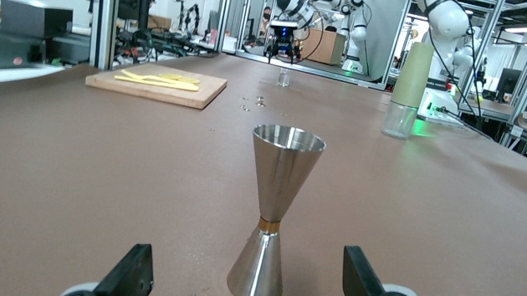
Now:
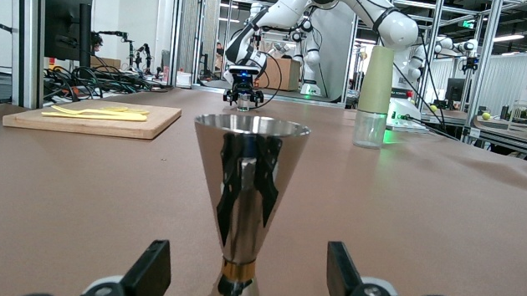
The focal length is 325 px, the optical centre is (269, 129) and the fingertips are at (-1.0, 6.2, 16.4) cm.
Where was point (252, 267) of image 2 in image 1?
[277, 225]
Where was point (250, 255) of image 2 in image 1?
[277, 217]
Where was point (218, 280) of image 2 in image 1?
[256, 229]
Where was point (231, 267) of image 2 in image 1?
[264, 223]
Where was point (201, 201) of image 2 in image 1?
[242, 171]
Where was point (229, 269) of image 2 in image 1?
[263, 223]
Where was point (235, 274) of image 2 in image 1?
[266, 227]
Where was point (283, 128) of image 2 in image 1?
[308, 141]
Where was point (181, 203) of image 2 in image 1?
[226, 170]
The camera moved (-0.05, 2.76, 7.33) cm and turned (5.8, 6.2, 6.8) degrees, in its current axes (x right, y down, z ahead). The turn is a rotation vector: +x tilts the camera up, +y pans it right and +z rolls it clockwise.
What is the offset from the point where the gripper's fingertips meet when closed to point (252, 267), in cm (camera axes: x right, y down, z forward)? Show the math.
In image 1: (277, 225)
Lens distortion: small
With the camera's turn undone = (277, 225) rotated by (-5.8, -6.2, -6.8) degrees = (255, 263)
Disparity in y = 263 - 267 = -4 px, too small to triangulate
Estimated depth: about 15.1 cm
Right of the camera = (x - centre x) * depth / focal length = (252 - 269) * 15.1 / 325 = -0.8 cm
Down from the camera = (y - centre y) * depth / focal length = (267 - 129) * 15.1 / 325 = 6.4 cm
From the fingertips = (right, down, depth) - fingertips = (-0.8, 6.4, 15.1) - (-1.0, 6.2, 16.4) = (0.2, 0.2, -1.3) cm
Would the fingertips close on that exact spot? yes
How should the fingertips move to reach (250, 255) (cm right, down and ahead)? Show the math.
In image 1: (277, 217)
Lens distortion: small
With the camera's turn undone = (277, 217) rotated by (-5.8, -6.2, -6.8) degrees = (254, 254)
Disparity in x = 254 - 250 = 4 px, too small to triangulate
Estimated depth: about 13.6 cm
Right of the camera = (x - centre x) * depth / focal length = (250 - 269) * 13.6 / 325 = -0.8 cm
Down from the camera = (y - centre y) * depth / focal length = (255 - 129) * 13.6 / 325 = 5.3 cm
From the fingertips = (right, down, depth) - fingertips = (-0.8, 5.3, 13.6) - (-1.0, 6.2, 16.4) = (0.2, -0.9, -2.8) cm
Would the fingertips close on that exact spot? maybe
